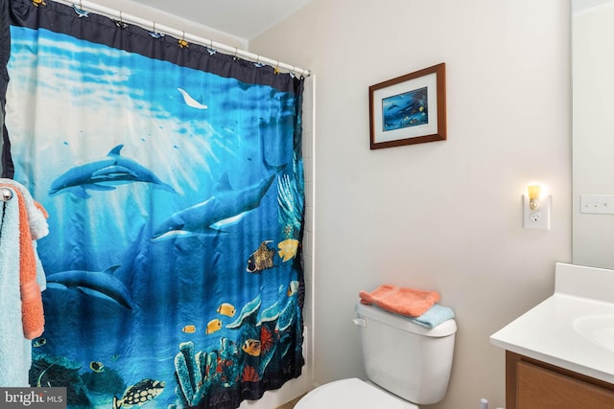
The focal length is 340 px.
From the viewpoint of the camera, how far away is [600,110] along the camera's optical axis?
3.46 feet

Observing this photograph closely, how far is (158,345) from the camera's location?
1.54 meters

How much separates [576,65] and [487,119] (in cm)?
30

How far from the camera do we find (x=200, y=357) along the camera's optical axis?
1649mm

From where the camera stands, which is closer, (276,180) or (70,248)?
(70,248)

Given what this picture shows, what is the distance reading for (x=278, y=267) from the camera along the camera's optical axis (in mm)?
1941

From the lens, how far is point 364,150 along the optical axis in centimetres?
175

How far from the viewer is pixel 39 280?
114 centimetres

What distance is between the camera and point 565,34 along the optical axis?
3.68 feet

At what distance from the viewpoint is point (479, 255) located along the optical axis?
52.5 inches

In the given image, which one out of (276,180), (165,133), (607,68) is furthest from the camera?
(276,180)

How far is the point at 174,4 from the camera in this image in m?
2.05

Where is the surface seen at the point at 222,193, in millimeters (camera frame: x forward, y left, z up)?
(1727, 433, 54)

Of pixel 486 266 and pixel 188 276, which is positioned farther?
pixel 188 276

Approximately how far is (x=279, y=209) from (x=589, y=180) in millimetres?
1370

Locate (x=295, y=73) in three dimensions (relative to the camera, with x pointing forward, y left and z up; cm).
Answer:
(205, 7, 80)

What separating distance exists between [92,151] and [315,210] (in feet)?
3.82

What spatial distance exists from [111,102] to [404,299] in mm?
1494

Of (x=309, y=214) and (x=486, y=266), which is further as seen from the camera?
(x=309, y=214)

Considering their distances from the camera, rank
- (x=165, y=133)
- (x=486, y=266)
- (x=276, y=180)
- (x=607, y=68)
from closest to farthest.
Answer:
(x=607, y=68) → (x=486, y=266) → (x=165, y=133) → (x=276, y=180)

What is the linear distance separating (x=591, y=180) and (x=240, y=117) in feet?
4.92

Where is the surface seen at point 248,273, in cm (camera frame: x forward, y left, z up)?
(182, 31, -37)

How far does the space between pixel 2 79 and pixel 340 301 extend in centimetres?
175
